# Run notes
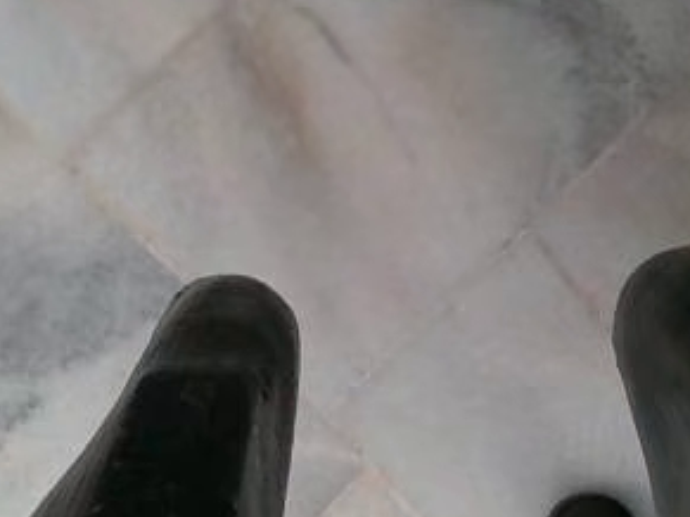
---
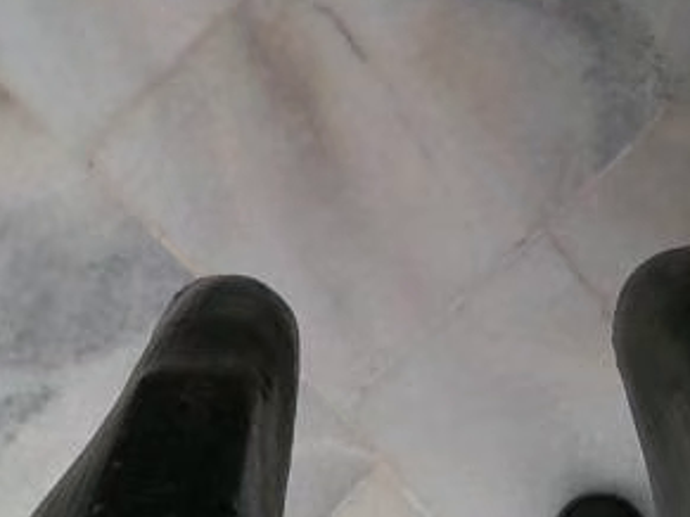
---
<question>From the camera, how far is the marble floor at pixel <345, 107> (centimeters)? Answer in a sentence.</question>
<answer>The marble floor at pixel <345, 107> is at a depth of 68.7 centimetres.</answer>
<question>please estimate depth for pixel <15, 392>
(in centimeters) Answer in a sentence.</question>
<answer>In camera coordinates, pixel <15, 392> has a depth of 70.1 centimetres.</answer>
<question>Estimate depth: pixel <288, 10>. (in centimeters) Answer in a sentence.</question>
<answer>Pixel <288, 10> is at a depth of 70.4 centimetres.</answer>
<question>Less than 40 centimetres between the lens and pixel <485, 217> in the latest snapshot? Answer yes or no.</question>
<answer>No.</answer>
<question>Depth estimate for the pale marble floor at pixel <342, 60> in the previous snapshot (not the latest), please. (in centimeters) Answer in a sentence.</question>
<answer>From the look of it, the pale marble floor at pixel <342, 60> in the previous snapshot (not the latest) is 69.3 centimetres from the camera.</answer>
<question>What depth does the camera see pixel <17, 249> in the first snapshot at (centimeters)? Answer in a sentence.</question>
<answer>Along the camera's viewing axis, pixel <17, 249> in the first snapshot is 71.2 centimetres out.</answer>
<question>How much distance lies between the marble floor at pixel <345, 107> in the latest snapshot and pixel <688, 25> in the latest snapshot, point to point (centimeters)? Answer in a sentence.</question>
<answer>The marble floor at pixel <345, 107> in the latest snapshot and pixel <688, 25> in the latest snapshot sit about 24.4 centimetres from each other.</answer>
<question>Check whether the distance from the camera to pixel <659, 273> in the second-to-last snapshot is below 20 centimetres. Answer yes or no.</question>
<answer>Yes.</answer>
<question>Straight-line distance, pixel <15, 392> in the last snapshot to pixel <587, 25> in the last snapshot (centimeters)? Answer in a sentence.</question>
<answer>From pixel <15, 392> in the last snapshot to pixel <587, 25> in the last snapshot it is 48.0 centimetres.</answer>
